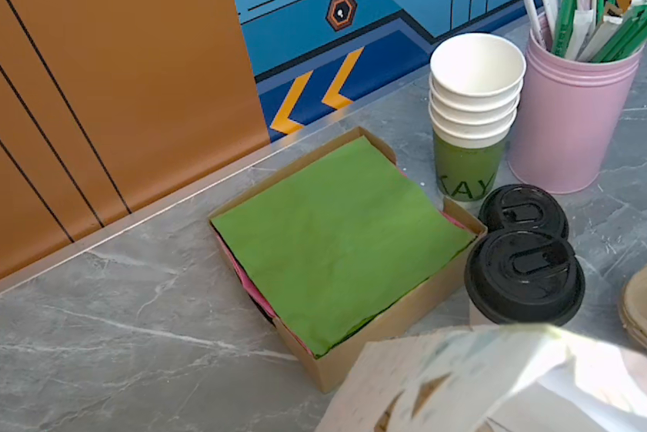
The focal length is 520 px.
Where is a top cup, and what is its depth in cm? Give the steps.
Position in the image: (477, 65)
Edge pixels: (432, 78), (523, 54)
Apparent size = sqrt((523 - 432)**2 + (78 - 54)**2) = 94 px
True size ~ 8.9 cm
Distance = focal length * true size / apparent size = 520 * 8.9 / 94 = 49.2 cm
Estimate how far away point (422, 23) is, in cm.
75.3
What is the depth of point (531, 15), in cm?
50.2
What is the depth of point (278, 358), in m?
0.497
